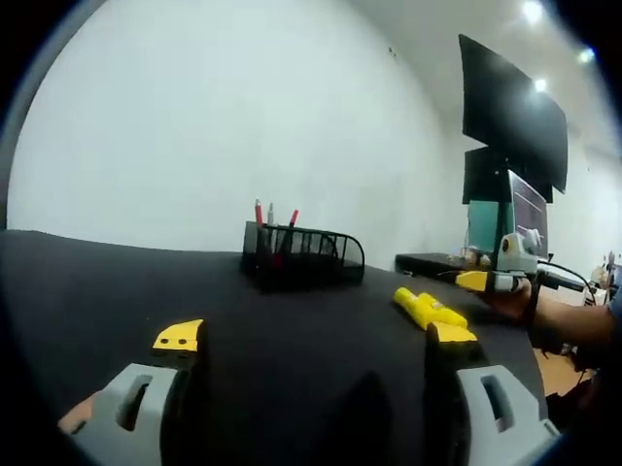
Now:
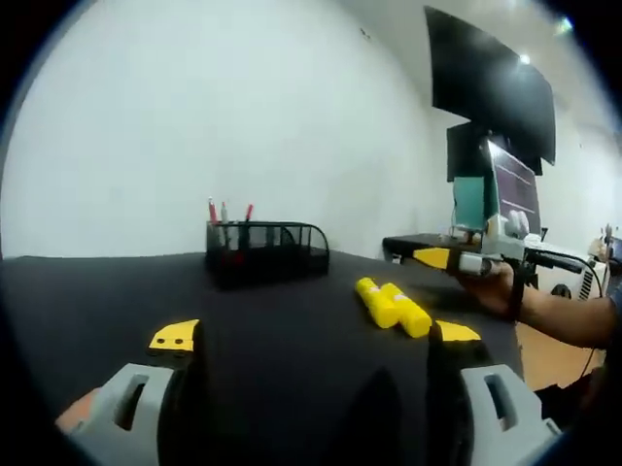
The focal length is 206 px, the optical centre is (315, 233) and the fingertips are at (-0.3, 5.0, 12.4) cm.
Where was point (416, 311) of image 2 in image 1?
[456, 316]
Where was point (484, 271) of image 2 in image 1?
[513, 288]
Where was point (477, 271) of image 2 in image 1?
[509, 289]
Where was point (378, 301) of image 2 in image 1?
[421, 308]
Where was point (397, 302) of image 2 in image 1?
[436, 309]
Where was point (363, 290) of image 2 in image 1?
[404, 299]
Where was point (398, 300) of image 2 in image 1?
[437, 307]
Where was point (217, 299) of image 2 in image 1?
[257, 301]
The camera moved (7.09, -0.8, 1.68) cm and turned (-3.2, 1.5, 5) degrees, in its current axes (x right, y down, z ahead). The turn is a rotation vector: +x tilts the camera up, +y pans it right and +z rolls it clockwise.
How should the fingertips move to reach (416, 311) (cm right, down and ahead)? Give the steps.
Same point in image 1: (456, 316)
Lens distortion: too large to triangulate
Depth ≈ 19.9 cm
Right of the camera ≈ 11.4 cm
Down from the camera ≈ 8.7 cm
From the fingertips = (right, down, depth) - fingertips = (11.4, 8.7, 19.9) - (-0.3, 5.0, 12.4) = (11.7, 3.7, 7.5) cm
Would the fingertips close on that exact spot? no
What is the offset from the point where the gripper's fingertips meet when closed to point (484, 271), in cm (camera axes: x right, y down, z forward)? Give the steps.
Same point in image 1: (513, 288)
Lens distortion: too large to triangulate
Depth ≈ 20.2 cm
Right of the camera ≈ 22.6 cm
Down from the camera ≈ 5.0 cm
From the fingertips = (right, down, depth) - fingertips = (22.6, 5.0, 20.2) - (-0.3, 5.0, 12.4) = (22.9, 0.0, 7.8) cm
Would the fingertips close on that exact spot? no
